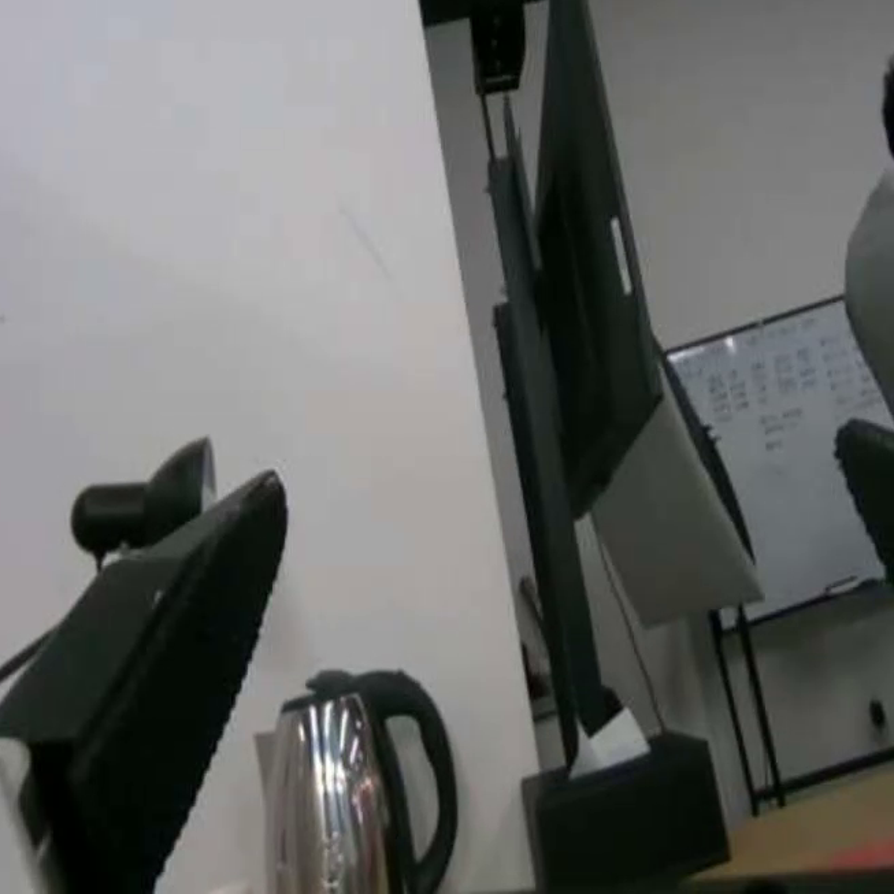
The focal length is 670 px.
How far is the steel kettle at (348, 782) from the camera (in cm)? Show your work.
Actual size ≈ 20.1 cm
Endpoints: (269, 782), (455, 782)
Size in pixels = 455 - 269 = 186 px
Distance = focal length × actual size / size in pixels = 670 × 20.1 / 186 = 72.4 cm
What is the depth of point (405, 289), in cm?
92.8
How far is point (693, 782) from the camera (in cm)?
71.6
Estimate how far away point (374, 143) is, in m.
0.971
